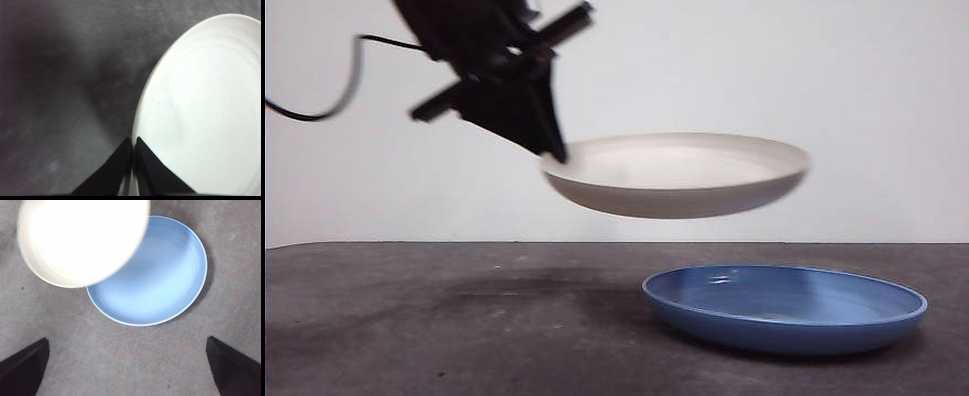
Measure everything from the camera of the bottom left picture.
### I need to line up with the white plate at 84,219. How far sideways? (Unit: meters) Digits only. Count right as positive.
-0.062

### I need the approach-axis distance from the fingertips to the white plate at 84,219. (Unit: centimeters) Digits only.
24.5

